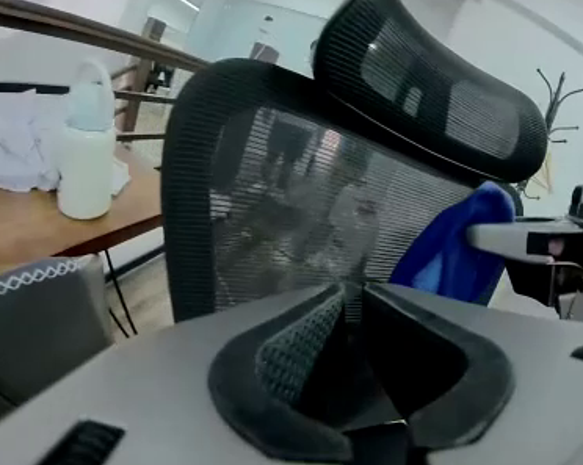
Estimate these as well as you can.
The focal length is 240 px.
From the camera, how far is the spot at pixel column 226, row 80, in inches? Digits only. 6.6
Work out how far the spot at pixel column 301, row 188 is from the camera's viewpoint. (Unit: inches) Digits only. 9.1
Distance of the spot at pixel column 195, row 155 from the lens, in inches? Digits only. 7.1
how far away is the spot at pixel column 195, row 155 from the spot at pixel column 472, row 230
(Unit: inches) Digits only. 9.7
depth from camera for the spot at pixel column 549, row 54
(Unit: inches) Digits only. 24.1
